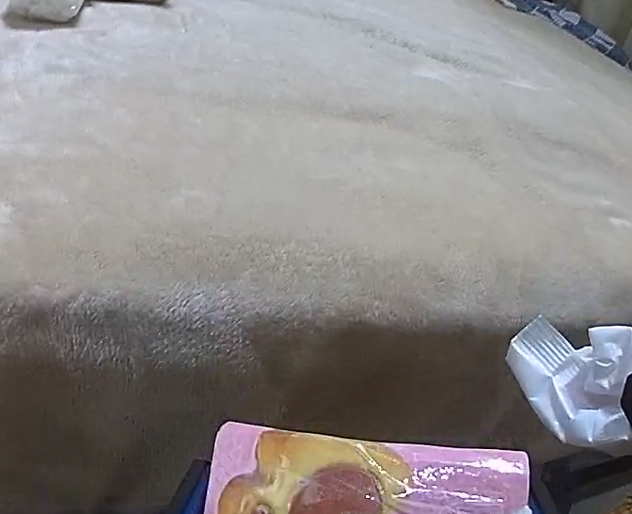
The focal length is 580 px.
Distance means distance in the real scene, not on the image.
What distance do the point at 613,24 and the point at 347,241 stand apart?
2.005 meters

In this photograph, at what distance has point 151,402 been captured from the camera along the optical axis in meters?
0.220

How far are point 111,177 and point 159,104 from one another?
0.231 ft

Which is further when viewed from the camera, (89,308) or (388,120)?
(388,120)

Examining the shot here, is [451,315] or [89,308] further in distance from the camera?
[451,315]

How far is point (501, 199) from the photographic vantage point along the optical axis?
326mm

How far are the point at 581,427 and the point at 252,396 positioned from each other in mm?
138

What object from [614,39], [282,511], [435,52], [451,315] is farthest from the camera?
[614,39]

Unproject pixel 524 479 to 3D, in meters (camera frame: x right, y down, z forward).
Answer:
(0.038, 0.040, 0.096)

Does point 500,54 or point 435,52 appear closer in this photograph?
point 435,52

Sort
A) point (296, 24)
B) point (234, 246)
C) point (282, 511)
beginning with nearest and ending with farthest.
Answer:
point (282, 511) → point (234, 246) → point (296, 24)

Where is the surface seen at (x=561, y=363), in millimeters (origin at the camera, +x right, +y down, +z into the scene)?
(72, 30, 157)

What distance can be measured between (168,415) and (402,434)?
0.431ft

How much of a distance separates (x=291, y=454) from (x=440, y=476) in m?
0.028

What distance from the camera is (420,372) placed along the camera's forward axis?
0.269 m

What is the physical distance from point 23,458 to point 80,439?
0.031 meters

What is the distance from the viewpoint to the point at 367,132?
33.2 cm

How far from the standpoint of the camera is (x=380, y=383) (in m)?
0.263

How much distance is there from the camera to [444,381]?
0.920ft

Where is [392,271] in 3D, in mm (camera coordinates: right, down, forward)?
(33, 6, 252)

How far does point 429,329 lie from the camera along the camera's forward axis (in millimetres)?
255

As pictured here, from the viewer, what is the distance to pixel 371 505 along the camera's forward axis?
0.095m

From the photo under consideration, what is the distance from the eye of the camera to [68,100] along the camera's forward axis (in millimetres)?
257
